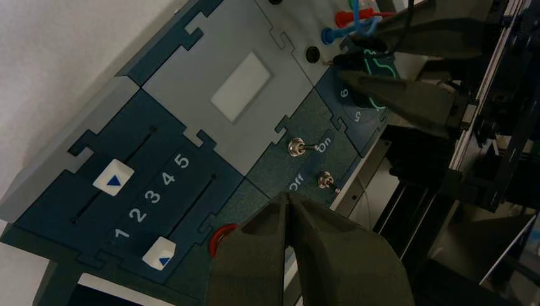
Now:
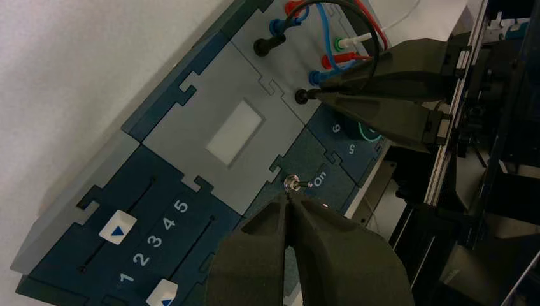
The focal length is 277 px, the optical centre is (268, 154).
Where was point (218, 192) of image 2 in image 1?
[221, 150]
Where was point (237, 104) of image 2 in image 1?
[246, 56]
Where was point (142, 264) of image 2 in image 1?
[139, 220]
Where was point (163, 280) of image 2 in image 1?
[161, 238]
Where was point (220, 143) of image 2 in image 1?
[225, 96]
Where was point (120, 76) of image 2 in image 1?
[114, 19]
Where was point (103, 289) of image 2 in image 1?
[96, 243]
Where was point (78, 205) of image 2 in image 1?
[70, 151]
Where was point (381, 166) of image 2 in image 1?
[377, 143]
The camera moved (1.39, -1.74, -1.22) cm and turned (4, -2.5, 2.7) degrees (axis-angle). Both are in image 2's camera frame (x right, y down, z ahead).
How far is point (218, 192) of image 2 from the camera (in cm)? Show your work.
In image 1: (221, 150)
Lens distortion: small
Corrected for the turn = (221, 150) rotated by (-4, 2.5, -2.7) degrees = (234, 171)
Disparity in y = 171 − 192 = -21 px
Pixels from centre = 171 − 154 = 17 px
Depth = (focal length × move down − pixels from centre × move ahead) / disparity = (277 × (-1.74) − 17 × (-1.22)) / (-21) = (-481.98 − (-20.74)) / (-21) = -461.24 / (-21) = 22.0 cm
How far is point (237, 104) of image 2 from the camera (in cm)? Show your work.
In image 1: (246, 56)
Lens distortion: small
Corrected for the turn = (246, 56) rotated by (-4, 2.5, -2.7) degrees = (254, 78)
Disparity in y = 78 − 104 = -26 px
Pixels from centre = 78 − 154 = -76 px
Depth = (focal length × move down − pixels from centre × move ahead) / disparity = (277 × (-1.74) − (-76) × (-1.22)) / (-26) = (-481.98 − 92.72) / (-26) = -574.7 / (-26) = 22.1 cm
